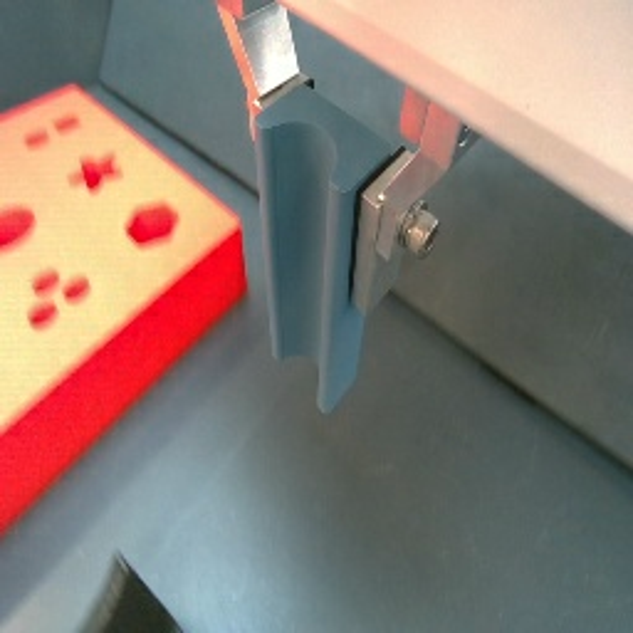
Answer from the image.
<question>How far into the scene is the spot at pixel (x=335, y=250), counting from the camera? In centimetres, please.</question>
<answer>Roughly 11.9 cm from the viewpoint.</answer>
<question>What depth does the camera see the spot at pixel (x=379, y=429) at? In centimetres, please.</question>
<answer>Looks like 24.1 cm.</answer>
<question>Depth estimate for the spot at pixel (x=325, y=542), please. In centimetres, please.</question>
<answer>Roughly 20.6 cm.</answer>
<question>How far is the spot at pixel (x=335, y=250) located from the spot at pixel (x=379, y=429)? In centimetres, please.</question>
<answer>14.4 cm or so.</answer>
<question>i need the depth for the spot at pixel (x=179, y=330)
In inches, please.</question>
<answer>About 10.0 in.</answer>
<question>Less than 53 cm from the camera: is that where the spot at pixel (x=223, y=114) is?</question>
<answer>yes</answer>
